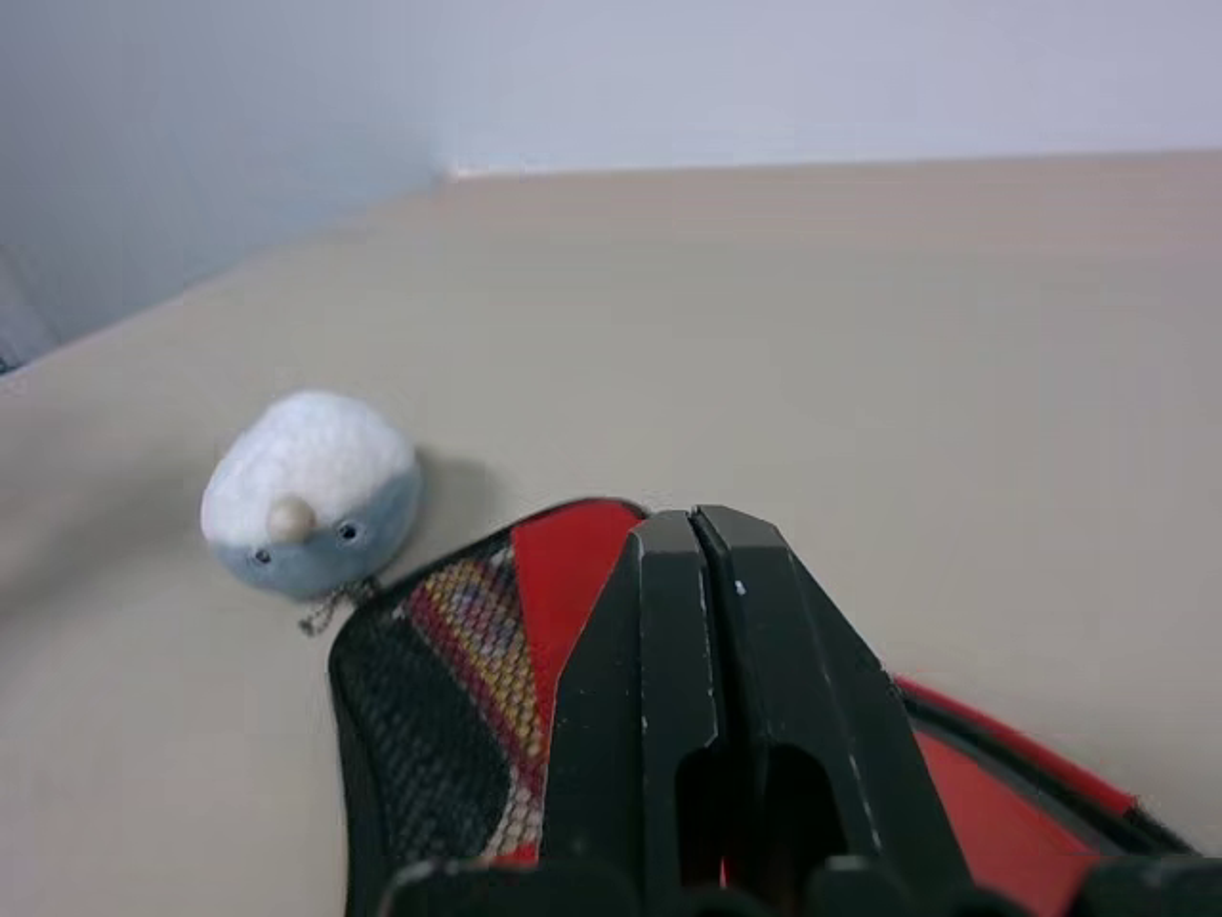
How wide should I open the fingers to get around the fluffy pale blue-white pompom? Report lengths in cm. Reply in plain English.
From the image, the width of the fluffy pale blue-white pompom is estimated at 7.1 cm.
